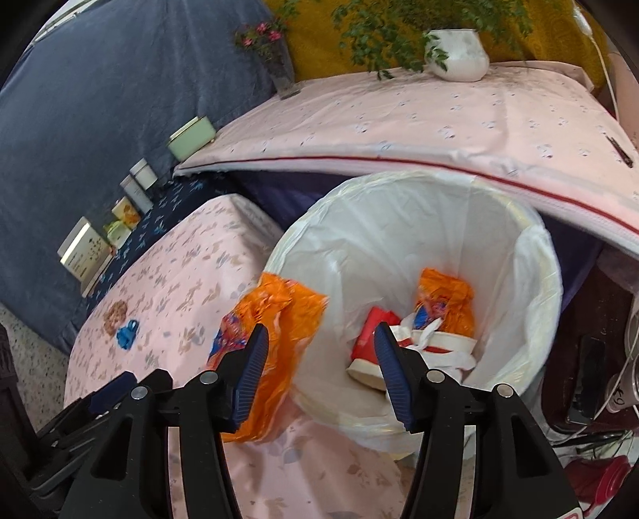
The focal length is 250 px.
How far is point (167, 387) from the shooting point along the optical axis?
124 millimetres

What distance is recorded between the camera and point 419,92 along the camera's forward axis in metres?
0.374

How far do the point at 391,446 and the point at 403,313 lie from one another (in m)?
0.293

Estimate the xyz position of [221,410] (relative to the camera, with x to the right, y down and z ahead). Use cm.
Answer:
(-3.2, 4.5, 6.5)

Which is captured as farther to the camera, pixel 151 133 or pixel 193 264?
pixel 151 133

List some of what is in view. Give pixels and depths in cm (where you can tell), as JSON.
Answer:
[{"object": "white plant pot", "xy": [459, 56]}, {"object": "bin", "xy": [399, 224], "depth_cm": 28.9}, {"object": "glass vase", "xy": [280, 72]}, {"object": "orange wrapper", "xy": [276, 339], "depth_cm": 14.2}]

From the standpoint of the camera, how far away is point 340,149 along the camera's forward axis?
0.969 ft

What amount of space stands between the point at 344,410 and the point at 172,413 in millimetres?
99

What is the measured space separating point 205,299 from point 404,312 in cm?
29.5

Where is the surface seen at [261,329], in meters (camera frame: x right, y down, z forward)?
(-0.028, 0.029, 0.112)

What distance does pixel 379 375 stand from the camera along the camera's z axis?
0.289 meters

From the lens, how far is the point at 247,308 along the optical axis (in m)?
0.156

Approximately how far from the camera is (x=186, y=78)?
70.3cm

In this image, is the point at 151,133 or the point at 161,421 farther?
the point at 151,133

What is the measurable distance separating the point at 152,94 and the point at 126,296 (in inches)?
34.34

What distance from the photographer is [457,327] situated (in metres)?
0.300

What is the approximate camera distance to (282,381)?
0.137 meters
